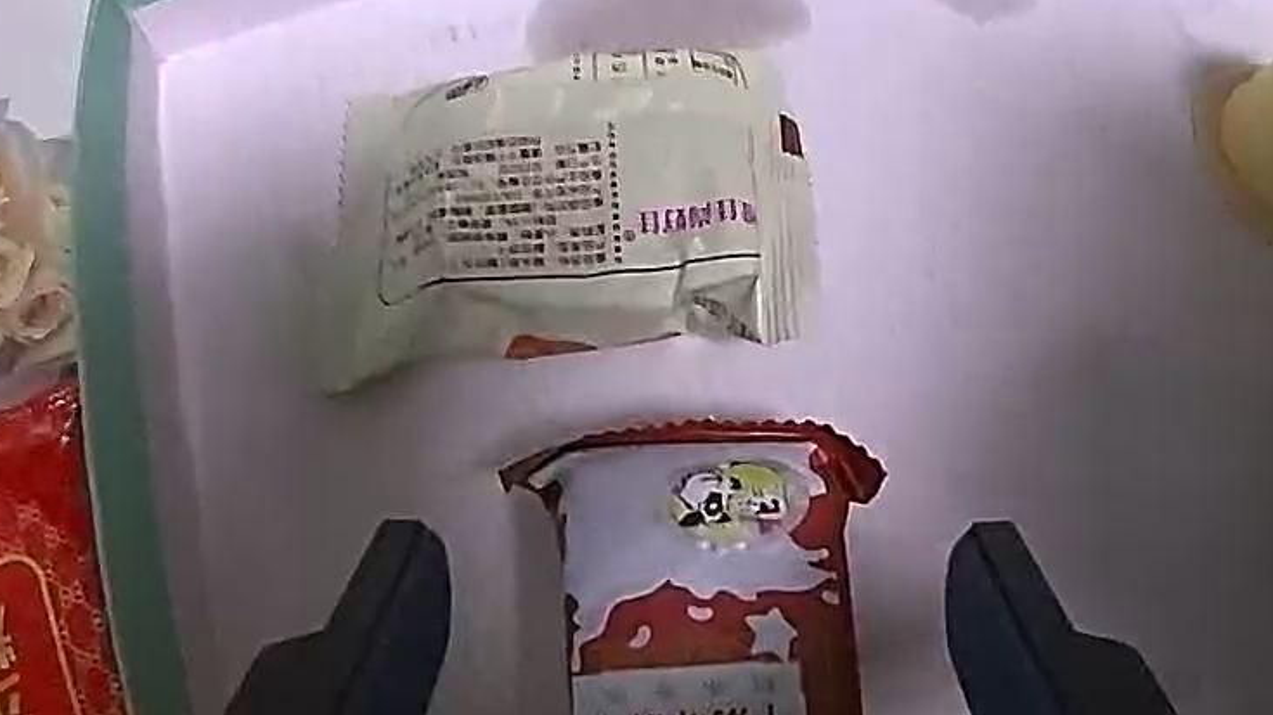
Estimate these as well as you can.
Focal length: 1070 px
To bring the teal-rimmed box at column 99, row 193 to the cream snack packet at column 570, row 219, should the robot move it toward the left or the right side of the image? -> Right
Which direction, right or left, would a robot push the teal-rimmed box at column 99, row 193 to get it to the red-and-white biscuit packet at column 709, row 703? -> Right
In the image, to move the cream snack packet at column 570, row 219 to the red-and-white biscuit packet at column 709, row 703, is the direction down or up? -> Down
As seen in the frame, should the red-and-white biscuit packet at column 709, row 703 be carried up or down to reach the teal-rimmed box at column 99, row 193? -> Up
